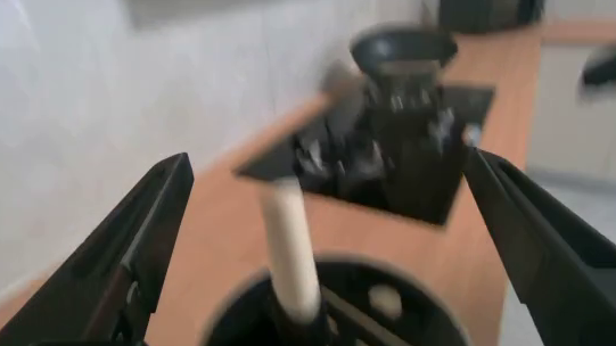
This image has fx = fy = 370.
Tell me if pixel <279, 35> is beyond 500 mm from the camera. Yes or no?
Yes
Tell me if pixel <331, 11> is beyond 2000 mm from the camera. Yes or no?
No
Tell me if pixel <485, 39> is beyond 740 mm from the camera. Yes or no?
Yes
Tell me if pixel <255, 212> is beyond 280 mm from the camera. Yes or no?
Yes
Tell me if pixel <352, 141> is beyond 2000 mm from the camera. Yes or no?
No
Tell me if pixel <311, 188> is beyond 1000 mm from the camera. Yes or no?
No
